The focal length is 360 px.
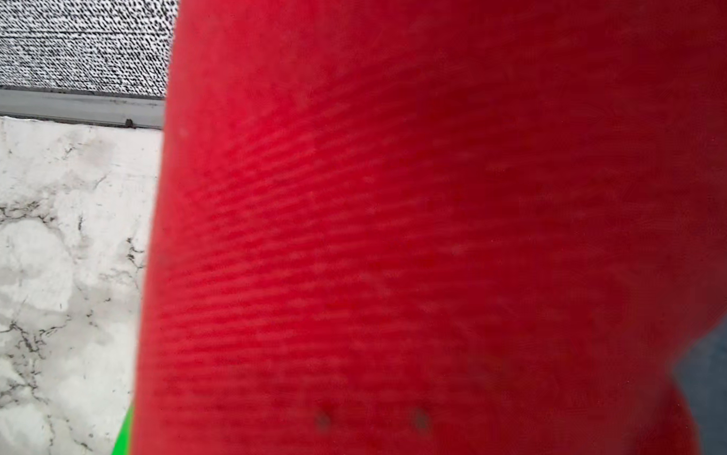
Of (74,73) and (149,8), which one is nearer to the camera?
(149,8)

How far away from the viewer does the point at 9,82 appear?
0.226 meters

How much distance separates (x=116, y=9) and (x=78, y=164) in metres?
0.102

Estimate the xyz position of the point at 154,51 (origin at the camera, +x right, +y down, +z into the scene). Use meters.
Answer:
(-0.123, -0.097, 0.193)

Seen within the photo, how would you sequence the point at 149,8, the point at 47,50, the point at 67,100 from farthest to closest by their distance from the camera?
1. the point at 67,100
2. the point at 47,50
3. the point at 149,8

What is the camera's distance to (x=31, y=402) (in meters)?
0.178

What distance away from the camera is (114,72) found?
8.23 inches

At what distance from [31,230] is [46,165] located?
0.145 feet

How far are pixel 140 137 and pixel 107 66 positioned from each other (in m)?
0.046

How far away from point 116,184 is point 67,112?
0.251ft

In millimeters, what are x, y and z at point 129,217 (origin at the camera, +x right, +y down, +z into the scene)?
(-147, -6, 203)

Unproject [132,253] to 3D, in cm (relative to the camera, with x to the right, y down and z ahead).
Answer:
(-13.9, 1.5, 19.5)

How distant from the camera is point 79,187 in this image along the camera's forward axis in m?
0.211

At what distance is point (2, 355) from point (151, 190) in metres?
0.131

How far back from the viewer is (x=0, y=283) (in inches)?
7.76

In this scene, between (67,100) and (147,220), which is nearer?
(147,220)

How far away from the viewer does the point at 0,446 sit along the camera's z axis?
0.173 m

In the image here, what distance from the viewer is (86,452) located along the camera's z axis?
0.170m

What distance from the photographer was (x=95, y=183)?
0.210 metres

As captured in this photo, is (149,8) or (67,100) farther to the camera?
(67,100)

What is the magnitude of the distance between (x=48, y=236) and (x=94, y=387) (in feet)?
0.324

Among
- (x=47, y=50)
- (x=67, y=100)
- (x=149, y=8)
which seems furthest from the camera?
(x=67, y=100)

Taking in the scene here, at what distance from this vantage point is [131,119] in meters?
0.219
